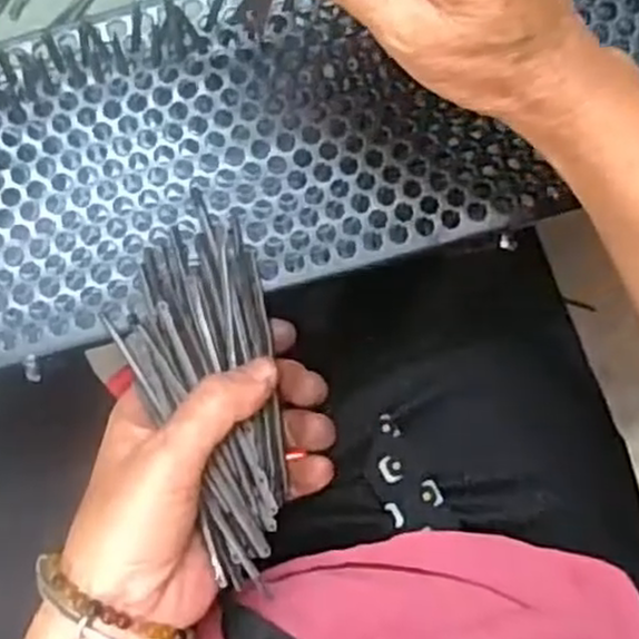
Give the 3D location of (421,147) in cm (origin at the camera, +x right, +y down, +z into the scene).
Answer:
(4.2, -7.7, 36.2)

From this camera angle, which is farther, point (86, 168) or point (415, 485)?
point (415, 485)

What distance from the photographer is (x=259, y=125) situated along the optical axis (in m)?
0.349

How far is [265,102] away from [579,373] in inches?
10.77

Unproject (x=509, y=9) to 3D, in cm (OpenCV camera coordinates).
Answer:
(5.9, -10.1, 26.6)

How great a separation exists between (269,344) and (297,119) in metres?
0.101

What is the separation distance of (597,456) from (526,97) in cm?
28.4

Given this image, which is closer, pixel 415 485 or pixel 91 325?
pixel 91 325

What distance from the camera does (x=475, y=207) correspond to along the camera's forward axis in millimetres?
364

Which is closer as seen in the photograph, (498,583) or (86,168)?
(86,168)

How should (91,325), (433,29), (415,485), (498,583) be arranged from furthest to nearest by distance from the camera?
(415,485) → (498,583) → (91,325) → (433,29)

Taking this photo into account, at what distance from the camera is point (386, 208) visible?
0.357m

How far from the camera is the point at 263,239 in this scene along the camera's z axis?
349 mm

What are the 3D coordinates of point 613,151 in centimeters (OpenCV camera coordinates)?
(9.9, -6.0, 30.1)

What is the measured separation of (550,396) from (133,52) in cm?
31.4

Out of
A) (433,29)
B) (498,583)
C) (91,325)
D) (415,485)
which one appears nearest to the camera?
(433,29)

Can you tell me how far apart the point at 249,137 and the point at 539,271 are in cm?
23.2

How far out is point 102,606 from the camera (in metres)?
0.286

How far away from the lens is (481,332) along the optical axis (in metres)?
0.500

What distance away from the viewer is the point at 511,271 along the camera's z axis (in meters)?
0.502

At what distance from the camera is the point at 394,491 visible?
470 mm

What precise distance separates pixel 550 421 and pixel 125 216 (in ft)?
0.939

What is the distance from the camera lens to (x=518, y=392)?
499 millimetres
